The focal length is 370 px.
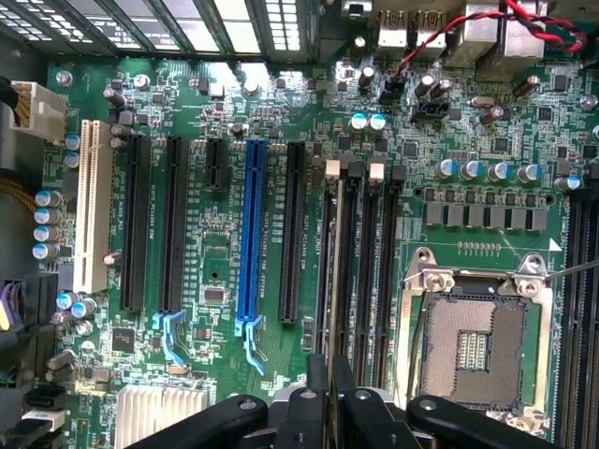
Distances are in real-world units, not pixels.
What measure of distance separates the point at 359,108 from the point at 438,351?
0.13 m

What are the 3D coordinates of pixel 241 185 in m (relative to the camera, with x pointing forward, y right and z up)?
(0.193, -0.030, 0.023)

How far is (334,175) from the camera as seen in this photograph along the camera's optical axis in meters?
0.17

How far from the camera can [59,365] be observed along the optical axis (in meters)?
0.19

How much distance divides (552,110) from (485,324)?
11.4cm

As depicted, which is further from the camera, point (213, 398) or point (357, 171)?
point (213, 398)

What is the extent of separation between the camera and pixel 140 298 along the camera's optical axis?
192mm

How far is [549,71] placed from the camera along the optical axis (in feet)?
0.61

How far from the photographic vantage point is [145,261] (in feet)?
0.64

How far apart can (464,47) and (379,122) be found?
1.93 inches

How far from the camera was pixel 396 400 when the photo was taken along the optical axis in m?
0.19

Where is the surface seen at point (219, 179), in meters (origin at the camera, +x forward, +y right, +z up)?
(0.185, -0.040, 0.025)

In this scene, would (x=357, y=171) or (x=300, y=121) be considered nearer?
(x=357, y=171)

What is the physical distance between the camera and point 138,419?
18.7cm

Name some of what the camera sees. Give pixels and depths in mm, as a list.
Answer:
- ram (328, 271): 190 mm
- open CPU socket (473, 345): 188 mm

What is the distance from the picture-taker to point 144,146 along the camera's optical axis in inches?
7.44

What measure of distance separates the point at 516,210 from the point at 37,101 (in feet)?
0.78
